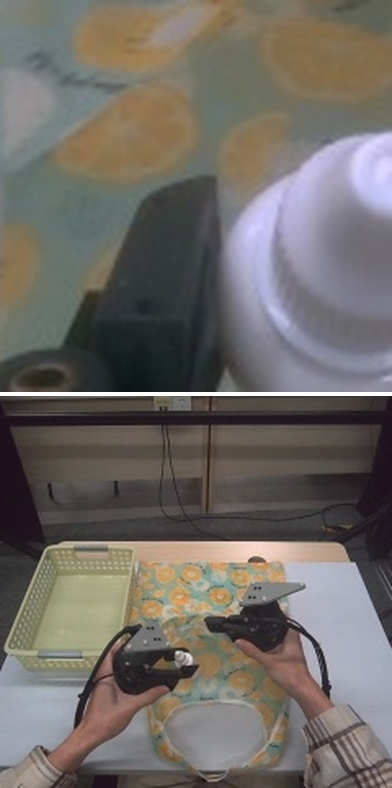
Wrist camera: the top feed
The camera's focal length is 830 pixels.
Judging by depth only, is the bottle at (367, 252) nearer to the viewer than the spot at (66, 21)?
yep

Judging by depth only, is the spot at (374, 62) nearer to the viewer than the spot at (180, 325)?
nope

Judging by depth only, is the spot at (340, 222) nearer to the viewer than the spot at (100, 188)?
yep

